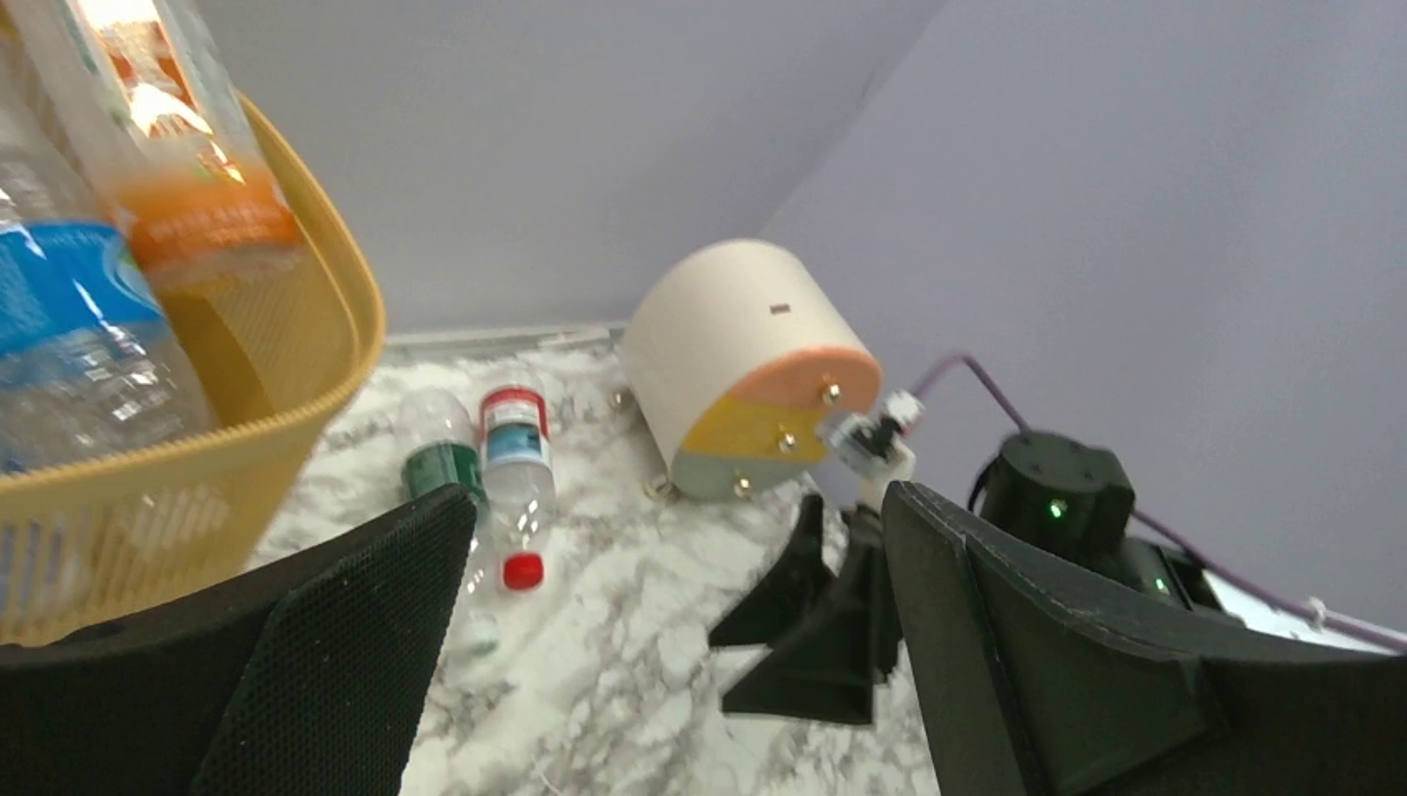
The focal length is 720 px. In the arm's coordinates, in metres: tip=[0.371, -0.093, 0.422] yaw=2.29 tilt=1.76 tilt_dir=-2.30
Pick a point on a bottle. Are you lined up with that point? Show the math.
Bottle: pixel (125, 57)
Going straight down, the gripper lands: below the picture
Gap right in the picture ≈ -0.199 m
Gap up in the picture ≈ 0.184 m
Picture right, in the arm's axes = (cos(yaw), sin(yaw)) = (cos(2.29), sin(2.29)) = (-0.659, 0.752)
Picture up, in the arm's axes = (-sin(yaw), cos(yaw)) = (-0.752, -0.659)
Move = gap right × picture right + gap up × picture up = -0.199 × (-0.659, 0.752) + 0.184 × (-0.752, -0.659) = (-0.007, -0.271) m
Goal = tip + move = (0.371, -0.093) + (-0.007, -0.271) = (0.364, -0.364) m
Distance to move = √((-0.007)² + (-0.271)²) = 0.271 m
Lined up (within 0.02 m)? 0.271 ≥ 0.02, so no
